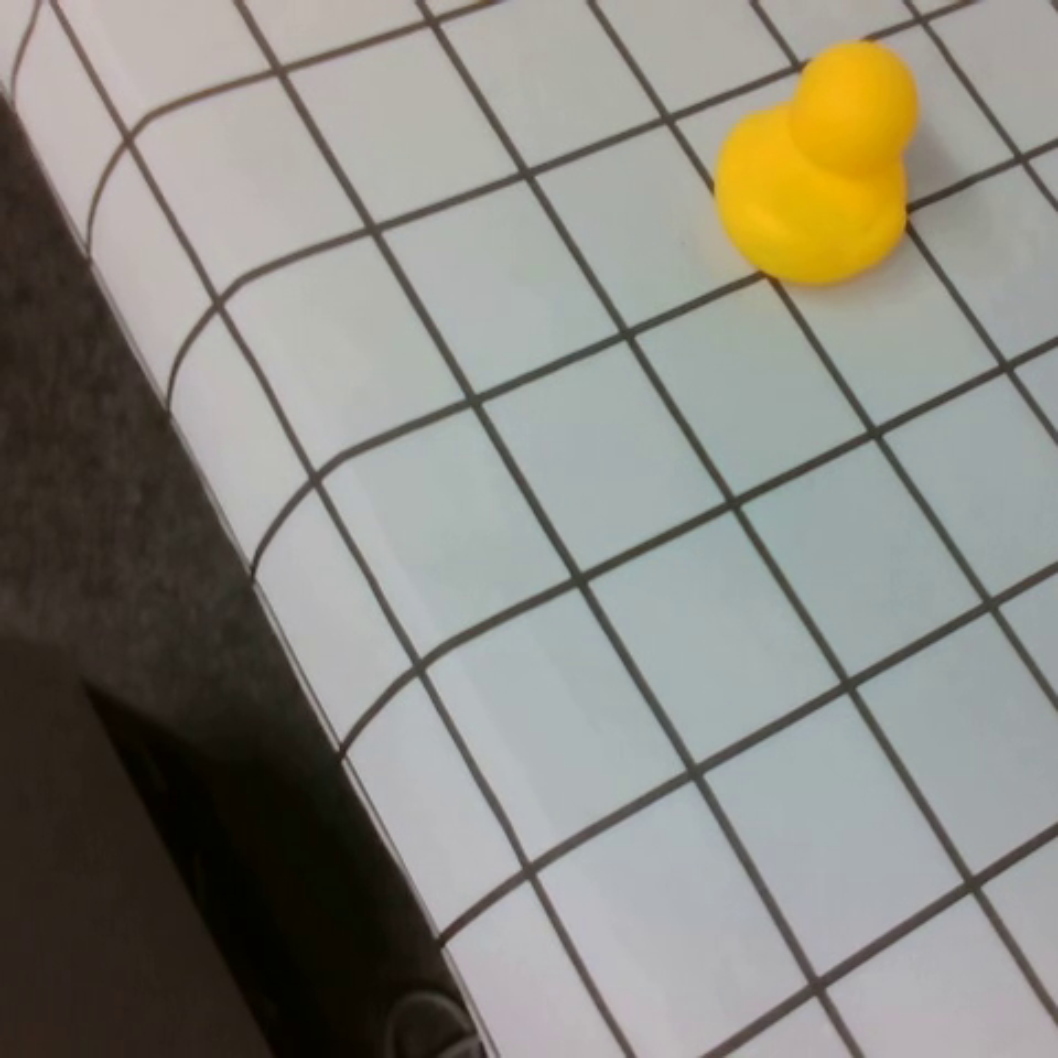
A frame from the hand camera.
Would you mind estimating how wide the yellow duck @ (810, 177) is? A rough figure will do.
About 4 cm across.
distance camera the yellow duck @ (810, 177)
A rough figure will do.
The camera is 31 cm from the yellow duck @ (810, 177).
